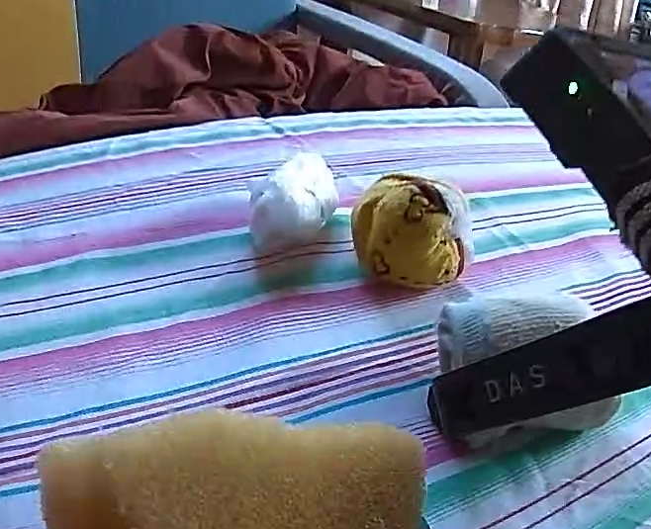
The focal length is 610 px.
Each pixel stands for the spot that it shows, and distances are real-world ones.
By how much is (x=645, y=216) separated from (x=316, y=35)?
3.082 feet

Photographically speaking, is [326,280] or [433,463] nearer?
[433,463]

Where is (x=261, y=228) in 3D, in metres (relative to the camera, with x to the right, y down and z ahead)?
(-0.032, -0.018, 0.311)

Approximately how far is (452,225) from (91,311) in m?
0.177

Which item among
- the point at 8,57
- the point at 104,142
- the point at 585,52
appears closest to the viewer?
the point at 585,52

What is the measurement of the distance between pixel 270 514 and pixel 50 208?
299mm

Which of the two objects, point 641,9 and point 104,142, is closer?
point 104,142

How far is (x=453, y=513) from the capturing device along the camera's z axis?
19.8 centimetres

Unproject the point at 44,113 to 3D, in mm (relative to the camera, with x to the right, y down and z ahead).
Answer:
(-215, -126, 432)

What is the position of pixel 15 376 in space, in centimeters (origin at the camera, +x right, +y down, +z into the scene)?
(-12.5, 4.3, 22.0)

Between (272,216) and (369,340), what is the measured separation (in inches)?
3.17

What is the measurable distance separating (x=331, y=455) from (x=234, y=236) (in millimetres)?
247

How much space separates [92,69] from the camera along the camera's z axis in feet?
2.821

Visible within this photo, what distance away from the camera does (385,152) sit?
454 mm

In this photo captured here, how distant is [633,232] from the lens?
0.135 meters

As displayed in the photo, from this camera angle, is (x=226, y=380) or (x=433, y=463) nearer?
(x=433, y=463)

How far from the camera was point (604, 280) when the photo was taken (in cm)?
35.3

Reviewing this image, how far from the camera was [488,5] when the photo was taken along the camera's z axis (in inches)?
46.62

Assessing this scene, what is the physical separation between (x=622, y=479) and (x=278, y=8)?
3.101 ft

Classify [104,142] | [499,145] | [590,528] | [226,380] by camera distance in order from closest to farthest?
[590,528]
[226,380]
[104,142]
[499,145]

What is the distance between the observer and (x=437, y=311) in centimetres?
30.0

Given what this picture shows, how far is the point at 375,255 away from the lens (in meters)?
0.303

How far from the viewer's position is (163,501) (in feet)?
0.276
